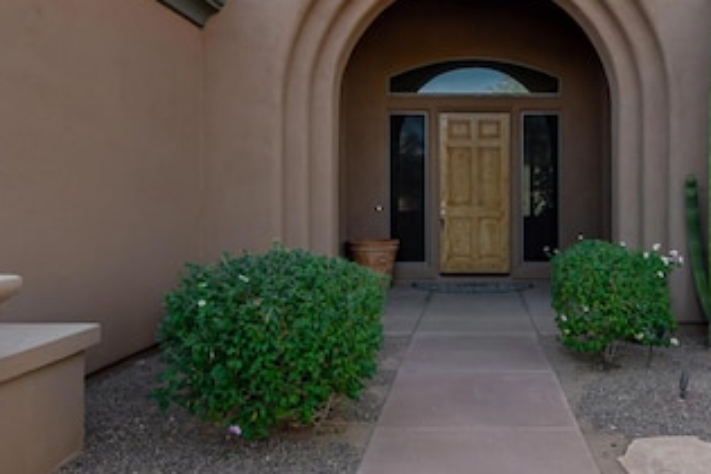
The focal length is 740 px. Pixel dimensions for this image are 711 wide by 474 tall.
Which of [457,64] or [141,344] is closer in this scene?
[141,344]

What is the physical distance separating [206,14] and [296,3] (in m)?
0.91

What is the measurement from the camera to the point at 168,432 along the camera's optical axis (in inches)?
190

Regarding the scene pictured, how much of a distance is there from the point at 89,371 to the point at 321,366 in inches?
95.7

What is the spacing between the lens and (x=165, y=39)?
7.03 m

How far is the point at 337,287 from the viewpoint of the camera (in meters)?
4.28

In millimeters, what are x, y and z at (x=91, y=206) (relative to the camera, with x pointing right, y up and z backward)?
(-1908, 239, -5861)

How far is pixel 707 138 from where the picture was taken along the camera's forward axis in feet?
23.0

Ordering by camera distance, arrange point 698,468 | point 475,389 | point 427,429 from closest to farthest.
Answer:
point 698,468
point 427,429
point 475,389

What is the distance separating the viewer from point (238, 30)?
7900mm

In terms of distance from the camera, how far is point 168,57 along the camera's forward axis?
7.09m

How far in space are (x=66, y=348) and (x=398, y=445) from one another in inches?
74.0

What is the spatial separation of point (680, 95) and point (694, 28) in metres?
0.71

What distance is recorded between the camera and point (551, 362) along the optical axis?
6.21 meters

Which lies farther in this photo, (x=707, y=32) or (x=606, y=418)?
(x=707, y=32)

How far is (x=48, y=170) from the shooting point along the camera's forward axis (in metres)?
5.37

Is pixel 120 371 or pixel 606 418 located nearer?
pixel 606 418

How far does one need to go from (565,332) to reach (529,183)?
17.7ft

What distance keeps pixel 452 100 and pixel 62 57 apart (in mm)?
6508

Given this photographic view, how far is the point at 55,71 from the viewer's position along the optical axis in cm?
544

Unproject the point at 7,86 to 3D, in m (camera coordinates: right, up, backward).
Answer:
(-2.12, 0.95, -4.97)

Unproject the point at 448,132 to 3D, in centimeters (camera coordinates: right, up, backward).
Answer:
(141, 158, -1099)

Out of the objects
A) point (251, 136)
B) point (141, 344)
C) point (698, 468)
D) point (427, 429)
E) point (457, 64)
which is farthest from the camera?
point (457, 64)
